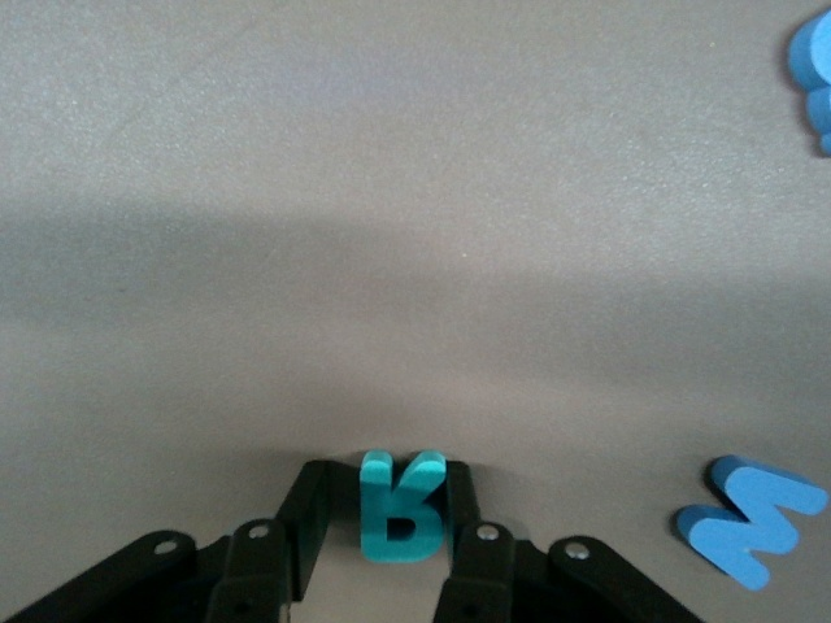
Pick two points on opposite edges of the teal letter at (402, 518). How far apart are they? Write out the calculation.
True size: about 2.7 cm
Edge pixels: (402, 471), (402, 562)
Size in the image = 562 - 471 = 91 px
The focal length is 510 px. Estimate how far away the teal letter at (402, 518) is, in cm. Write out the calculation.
Distance from the camera = focal length * true size / size in the image = 510 * 2.7 / 91 = 15.1 cm
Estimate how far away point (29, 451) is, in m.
0.150
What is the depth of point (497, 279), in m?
0.142
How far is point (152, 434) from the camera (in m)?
0.150
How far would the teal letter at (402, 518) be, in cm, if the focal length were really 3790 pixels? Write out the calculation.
Distance from the camera = focal length * true size / size in the image = 3790 * 2.7 / 91 = 112.5 cm
